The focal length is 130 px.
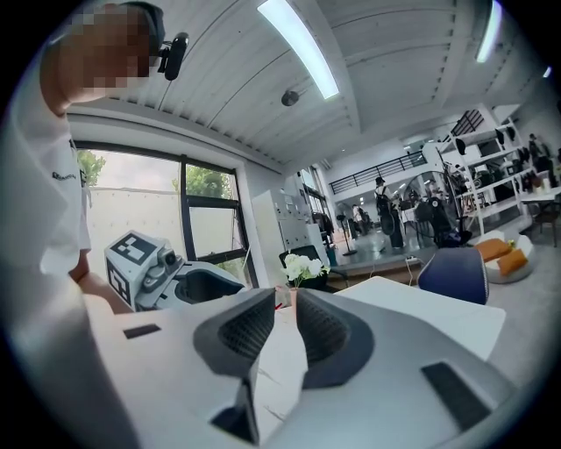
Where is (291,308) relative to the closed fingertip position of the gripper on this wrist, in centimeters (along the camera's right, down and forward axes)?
(3.8, 40.7, 53.9)

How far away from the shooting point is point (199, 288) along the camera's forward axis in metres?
0.172

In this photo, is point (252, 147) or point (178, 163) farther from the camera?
point (252, 147)

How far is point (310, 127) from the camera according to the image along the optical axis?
2.059m

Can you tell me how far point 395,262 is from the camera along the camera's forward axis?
1.929m

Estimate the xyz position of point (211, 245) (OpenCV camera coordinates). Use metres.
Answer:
(-1.077, 0.330, 1.766)

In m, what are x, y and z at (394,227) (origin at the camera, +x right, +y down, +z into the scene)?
(2.282, 0.089, 2.339)

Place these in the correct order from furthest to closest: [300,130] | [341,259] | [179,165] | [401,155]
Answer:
[401,155] > [341,259] > [300,130] > [179,165]

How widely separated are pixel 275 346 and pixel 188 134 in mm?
2244

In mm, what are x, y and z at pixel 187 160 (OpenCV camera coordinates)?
(-1440, -912, 1566)

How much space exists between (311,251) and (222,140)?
2.065 m

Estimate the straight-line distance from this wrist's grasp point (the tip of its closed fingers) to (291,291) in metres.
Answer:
0.556

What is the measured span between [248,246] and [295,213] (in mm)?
984

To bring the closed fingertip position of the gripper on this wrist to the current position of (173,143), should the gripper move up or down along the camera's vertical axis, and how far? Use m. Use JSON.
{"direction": "up", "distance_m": 1.082}

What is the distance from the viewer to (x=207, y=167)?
186.2 centimetres

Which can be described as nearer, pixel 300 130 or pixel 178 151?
pixel 178 151

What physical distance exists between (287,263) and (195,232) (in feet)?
5.174

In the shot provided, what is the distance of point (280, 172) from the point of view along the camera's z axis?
305.3cm

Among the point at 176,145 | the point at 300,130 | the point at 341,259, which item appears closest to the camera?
the point at 176,145

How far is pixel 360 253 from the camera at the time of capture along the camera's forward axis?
3.092 meters

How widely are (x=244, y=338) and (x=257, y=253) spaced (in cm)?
206.2

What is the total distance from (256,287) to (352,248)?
3.168 meters

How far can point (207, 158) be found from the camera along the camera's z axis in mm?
1780

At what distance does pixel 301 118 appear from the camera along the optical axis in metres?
1.820

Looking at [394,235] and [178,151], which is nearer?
[178,151]

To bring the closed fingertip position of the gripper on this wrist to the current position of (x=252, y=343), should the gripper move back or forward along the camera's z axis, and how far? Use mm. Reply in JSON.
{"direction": "back", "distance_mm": 43}

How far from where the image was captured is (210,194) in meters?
1.893
